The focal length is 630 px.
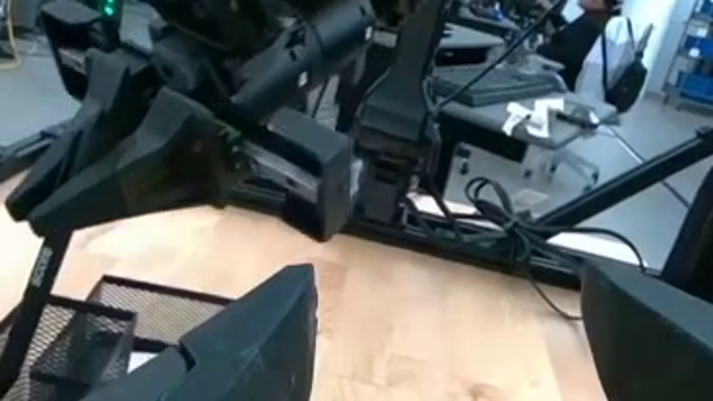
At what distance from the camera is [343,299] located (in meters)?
0.57

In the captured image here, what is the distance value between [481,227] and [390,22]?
1.231 feet

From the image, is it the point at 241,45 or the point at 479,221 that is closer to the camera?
the point at 241,45

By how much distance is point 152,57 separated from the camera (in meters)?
0.29

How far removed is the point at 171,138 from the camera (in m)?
0.27

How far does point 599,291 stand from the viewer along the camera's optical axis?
0.10m

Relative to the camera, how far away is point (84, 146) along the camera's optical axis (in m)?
0.27

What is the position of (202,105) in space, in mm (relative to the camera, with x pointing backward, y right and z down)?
(-275, -67, -42)

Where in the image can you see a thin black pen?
[26,324]

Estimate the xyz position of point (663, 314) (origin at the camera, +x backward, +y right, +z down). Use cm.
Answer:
(-8.0, 4.0, 1.5)

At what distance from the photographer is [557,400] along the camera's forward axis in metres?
0.50

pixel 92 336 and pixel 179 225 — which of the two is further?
pixel 179 225

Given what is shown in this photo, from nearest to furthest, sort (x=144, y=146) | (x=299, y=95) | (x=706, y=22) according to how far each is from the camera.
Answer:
(x=144, y=146) < (x=299, y=95) < (x=706, y=22)

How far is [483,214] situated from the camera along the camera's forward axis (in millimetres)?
700

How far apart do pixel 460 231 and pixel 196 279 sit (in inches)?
11.74

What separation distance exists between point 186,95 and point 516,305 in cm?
45.2

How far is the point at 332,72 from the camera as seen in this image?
0.33 m

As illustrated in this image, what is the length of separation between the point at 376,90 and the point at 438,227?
0.18 metres
